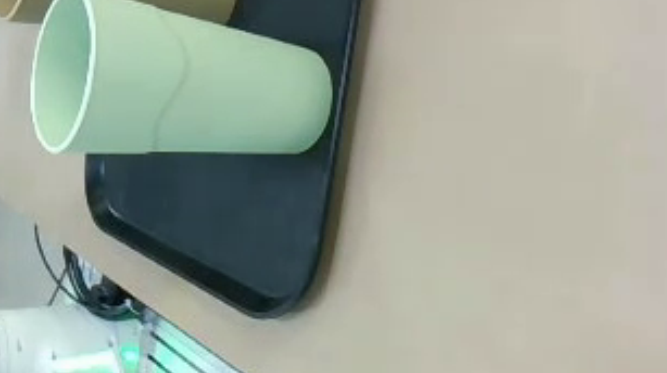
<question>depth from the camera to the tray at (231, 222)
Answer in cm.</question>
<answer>54.8 cm.</answer>
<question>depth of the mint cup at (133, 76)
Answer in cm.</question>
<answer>37.7 cm.</answer>
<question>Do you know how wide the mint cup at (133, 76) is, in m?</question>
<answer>0.072 m.</answer>
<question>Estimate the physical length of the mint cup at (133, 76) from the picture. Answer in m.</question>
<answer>0.170 m.</answer>
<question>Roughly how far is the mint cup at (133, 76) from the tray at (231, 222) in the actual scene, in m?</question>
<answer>0.192 m.</answer>
